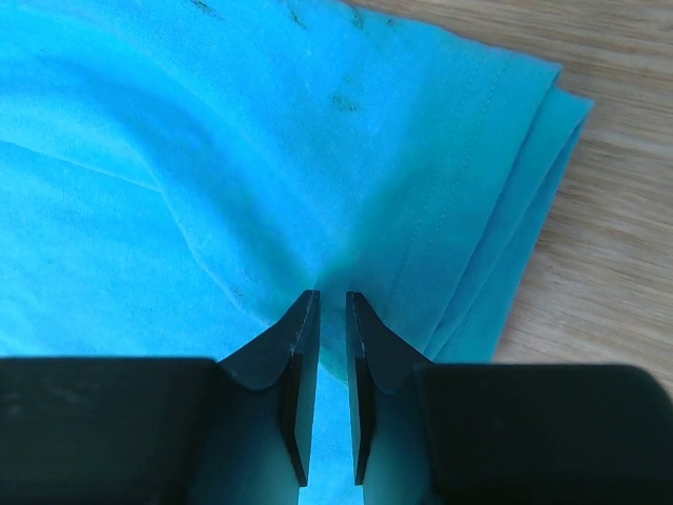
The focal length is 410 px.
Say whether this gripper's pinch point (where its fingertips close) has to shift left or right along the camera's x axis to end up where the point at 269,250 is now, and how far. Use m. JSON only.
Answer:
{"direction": "left", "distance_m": 0.023}

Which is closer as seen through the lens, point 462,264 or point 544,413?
point 544,413

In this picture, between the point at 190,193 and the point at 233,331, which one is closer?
the point at 190,193

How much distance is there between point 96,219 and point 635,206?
206 millimetres

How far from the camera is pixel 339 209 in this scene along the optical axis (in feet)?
0.464

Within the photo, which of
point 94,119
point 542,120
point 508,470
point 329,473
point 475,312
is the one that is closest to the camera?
point 508,470

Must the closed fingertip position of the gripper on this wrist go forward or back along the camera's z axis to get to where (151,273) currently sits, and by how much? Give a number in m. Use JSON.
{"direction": "forward", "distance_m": 0.034}

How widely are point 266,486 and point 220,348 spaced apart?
0.127m

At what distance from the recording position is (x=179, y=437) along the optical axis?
0.103 ft

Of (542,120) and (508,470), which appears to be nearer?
(508,470)

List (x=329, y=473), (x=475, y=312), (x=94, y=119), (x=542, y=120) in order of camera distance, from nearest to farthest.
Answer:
(x=542, y=120) → (x=475, y=312) → (x=94, y=119) → (x=329, y=473)

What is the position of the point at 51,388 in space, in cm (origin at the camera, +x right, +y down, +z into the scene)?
(-2.3, 1.1, 3.3)

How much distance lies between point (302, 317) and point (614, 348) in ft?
0.327

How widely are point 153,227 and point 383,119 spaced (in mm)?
109

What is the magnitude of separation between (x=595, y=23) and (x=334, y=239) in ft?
0.316

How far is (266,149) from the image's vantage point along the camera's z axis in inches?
5.68

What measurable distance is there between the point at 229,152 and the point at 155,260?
6.4 cm

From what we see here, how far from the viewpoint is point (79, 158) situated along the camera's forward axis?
6.84 inches

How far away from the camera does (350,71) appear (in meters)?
0.129

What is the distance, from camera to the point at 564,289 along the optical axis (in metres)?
0.129

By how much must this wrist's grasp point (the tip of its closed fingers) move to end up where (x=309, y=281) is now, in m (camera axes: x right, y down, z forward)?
(-0.008, -0.007, 0.004)

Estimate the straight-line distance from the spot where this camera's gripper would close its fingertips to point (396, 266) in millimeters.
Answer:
28

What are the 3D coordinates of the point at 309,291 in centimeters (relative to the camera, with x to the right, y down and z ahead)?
(-1.0, 1.4, 14.4)

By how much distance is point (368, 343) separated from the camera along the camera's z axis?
0.311ft

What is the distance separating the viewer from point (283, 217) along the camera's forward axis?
0.151 metres

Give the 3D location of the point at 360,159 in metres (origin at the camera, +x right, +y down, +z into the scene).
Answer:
(0.007, -0.030, 0.135)

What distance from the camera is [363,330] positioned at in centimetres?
10.4
